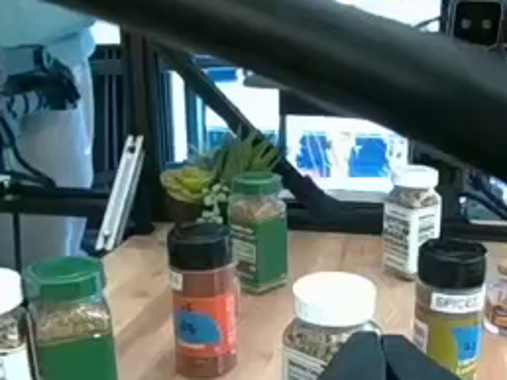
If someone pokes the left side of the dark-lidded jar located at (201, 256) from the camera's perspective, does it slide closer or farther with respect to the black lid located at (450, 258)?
closer
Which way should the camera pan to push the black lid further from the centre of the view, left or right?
left
